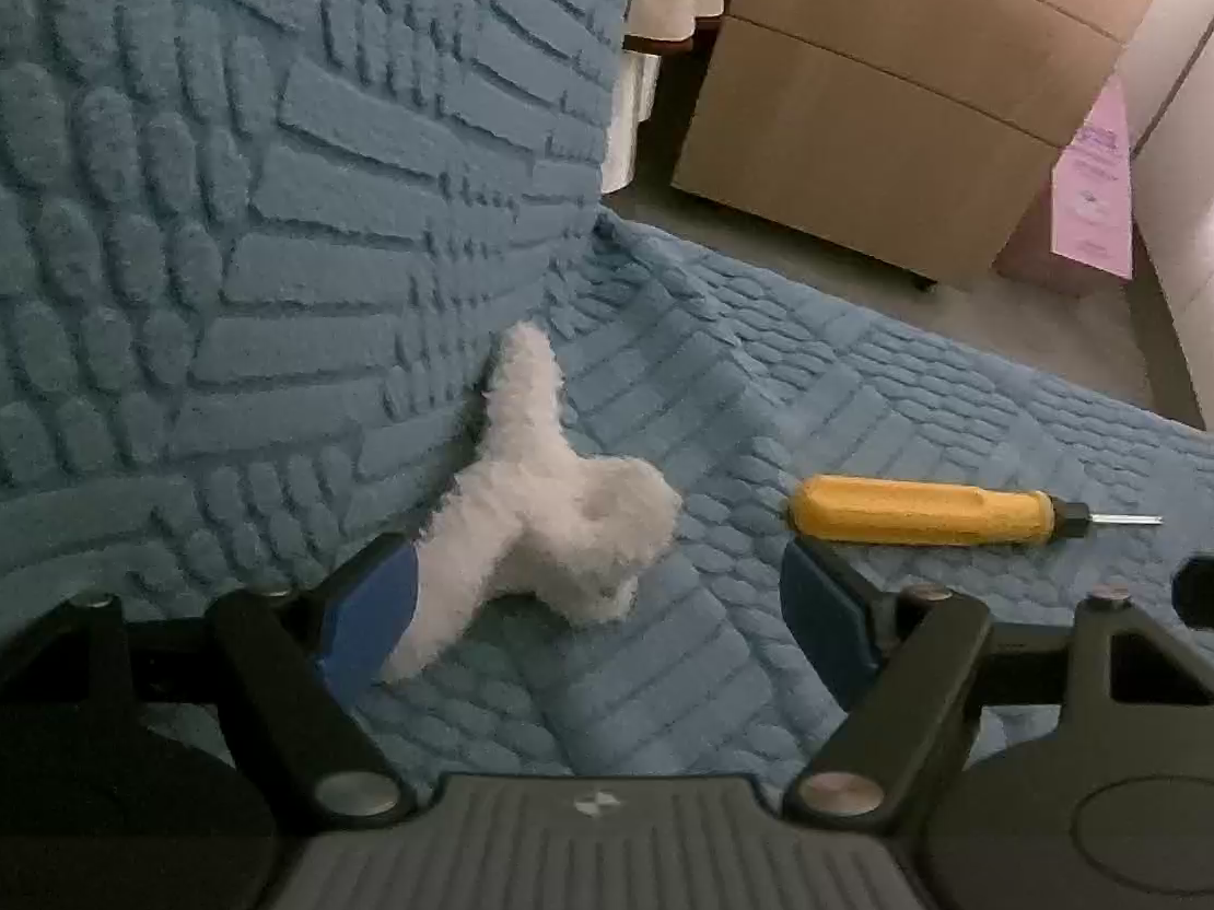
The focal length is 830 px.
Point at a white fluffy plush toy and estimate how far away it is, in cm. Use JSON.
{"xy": [549, 515], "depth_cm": 19.2}
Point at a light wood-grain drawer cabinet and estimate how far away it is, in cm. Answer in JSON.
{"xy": [919, 35], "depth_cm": 71.8}
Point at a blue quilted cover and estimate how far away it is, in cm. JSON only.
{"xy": [712, 657], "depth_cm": 21.3}
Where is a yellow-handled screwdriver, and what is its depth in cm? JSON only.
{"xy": [931, 510], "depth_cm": 23.9}
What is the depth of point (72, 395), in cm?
8.0
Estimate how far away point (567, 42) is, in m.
0.204
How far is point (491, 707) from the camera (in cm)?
19.1
